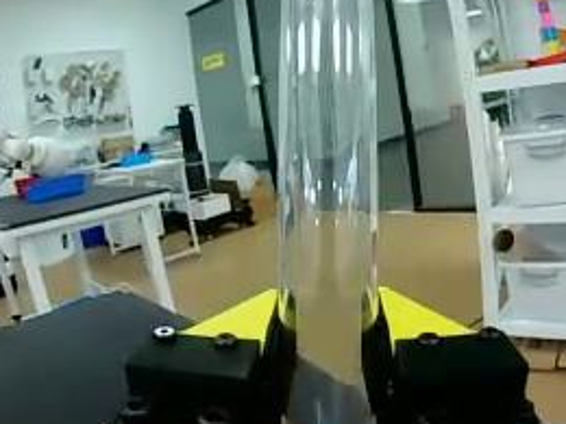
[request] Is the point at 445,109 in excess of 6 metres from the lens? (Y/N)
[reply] N
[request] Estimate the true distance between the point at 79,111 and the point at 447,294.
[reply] 3.83 metres
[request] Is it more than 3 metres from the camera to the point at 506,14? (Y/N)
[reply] N
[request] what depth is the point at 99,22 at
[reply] 4.35 metres
